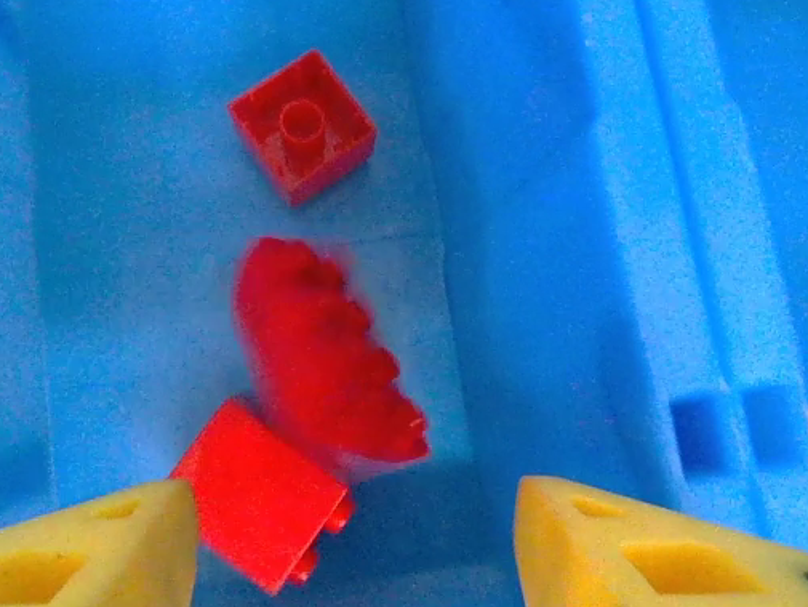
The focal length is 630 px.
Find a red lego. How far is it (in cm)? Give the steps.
Pixel: (266, 502)
Opposite edges: (191, 447), (314, 546)
Apparent span = √((314 − 191)² + (546 − 447)²) = 158 px
Real span ≈ 3.9 cm
Depth = focal length × real span / apparent span = 630 × 3.9 / 158 = 15.6 cm
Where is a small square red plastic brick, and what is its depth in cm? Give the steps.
Pixel: (301, 124)
Opposite edges: (272, 78), (340, 178)
Apparent span = √((340 − 272)² + (178 − 78)²) = 121 px
Real span ≈ 3.6 cm
Depth = focal length × real span / apparent span = 630 × 3.6 / 121 = 18.7 cm
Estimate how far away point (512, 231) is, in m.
0.132
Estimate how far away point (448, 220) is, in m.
0.184
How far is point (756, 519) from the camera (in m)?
0.083
